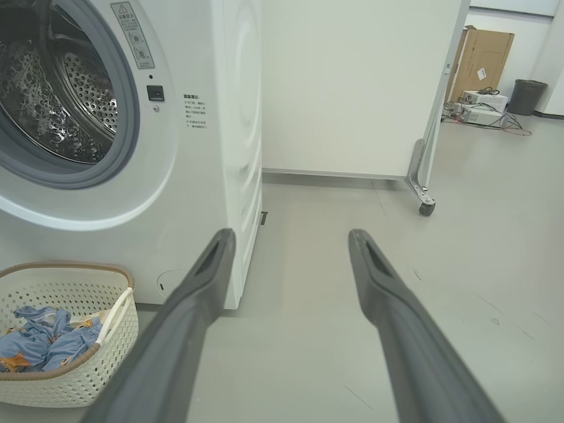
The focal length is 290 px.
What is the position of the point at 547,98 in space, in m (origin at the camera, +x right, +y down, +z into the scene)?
(2.250, -0.956, 2.483)

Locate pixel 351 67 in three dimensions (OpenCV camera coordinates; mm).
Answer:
(220, -463, 970)

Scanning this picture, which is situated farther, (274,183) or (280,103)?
(274,183)

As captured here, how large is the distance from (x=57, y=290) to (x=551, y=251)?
1287mm

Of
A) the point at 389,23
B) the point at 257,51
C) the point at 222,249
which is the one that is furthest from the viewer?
the point at 389,23

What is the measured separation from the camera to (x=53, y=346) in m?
0.452

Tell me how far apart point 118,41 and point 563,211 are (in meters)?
1.450

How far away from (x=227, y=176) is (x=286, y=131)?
676 millimetres

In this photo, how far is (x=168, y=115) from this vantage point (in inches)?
16.57

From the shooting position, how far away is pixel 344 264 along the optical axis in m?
0.773

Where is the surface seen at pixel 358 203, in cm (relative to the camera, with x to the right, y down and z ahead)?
(27.7, -3.0, 106.9)

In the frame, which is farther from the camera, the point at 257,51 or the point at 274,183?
the point at 274,183

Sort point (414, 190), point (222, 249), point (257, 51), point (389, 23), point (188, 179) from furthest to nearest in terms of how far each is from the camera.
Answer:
point (414, 190), point (389, 23), point (257, 51), point (188, 179), point (222, 249)

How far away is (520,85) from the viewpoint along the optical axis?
2.529m

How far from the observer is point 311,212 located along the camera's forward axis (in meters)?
1.007

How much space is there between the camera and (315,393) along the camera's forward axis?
0.482m

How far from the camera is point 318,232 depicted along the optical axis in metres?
0.904

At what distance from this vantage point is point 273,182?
1.202 metres

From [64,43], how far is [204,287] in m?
0.879

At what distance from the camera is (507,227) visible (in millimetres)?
959

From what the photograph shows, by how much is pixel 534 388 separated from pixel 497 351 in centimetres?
8.1

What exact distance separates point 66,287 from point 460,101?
9.875ft

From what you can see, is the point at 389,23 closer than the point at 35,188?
No
